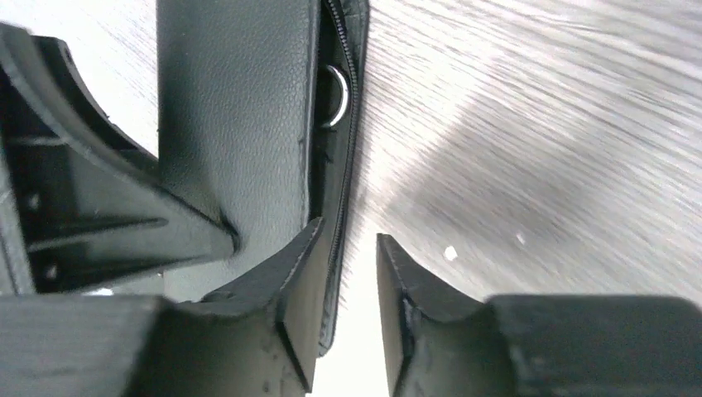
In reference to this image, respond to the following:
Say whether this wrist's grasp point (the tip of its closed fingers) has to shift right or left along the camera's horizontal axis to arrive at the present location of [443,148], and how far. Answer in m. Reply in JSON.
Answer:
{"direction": "right", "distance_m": 0.039}

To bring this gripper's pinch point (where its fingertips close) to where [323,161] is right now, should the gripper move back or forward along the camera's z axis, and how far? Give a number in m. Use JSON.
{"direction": "forward", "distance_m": 0.018}

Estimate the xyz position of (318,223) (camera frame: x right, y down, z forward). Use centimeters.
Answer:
(-1.5, 1.0, 15.3)

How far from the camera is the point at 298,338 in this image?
0.113 metres

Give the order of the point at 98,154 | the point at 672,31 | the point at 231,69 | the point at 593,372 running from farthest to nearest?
the point at 231,69
the point at 98,154
the point at 672,31
the point at 593,372

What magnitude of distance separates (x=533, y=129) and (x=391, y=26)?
67 mm

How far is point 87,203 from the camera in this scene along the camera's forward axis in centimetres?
14.7

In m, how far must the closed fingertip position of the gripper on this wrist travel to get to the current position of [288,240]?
0.035

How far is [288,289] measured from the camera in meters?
0.096

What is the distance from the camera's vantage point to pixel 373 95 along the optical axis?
153mm

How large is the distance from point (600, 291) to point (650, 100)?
63mm

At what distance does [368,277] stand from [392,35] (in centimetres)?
11.1

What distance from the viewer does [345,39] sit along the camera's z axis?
15.0cm

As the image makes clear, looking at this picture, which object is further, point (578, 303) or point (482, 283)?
point (482, 283)

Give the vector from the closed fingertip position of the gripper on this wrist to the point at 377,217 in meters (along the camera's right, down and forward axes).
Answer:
(0.014, -0.009, 0.018)

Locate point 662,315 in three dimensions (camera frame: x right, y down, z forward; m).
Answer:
(0.029, 0.011, 0.033)

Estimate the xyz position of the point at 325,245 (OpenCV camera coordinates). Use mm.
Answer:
(-13, 22, 172)

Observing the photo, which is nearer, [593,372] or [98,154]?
[593,372]

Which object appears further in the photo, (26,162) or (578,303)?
(26,162)

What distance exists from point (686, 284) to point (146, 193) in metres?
0.199

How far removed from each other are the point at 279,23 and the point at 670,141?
142 millimetres

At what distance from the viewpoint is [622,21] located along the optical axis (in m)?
0.102

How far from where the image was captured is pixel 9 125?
4.83 inches

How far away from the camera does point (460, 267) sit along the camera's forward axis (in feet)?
0.490

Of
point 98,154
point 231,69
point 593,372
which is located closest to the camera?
point 593,372

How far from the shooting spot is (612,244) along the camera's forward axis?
116 mm

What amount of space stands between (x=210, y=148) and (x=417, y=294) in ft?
0.439
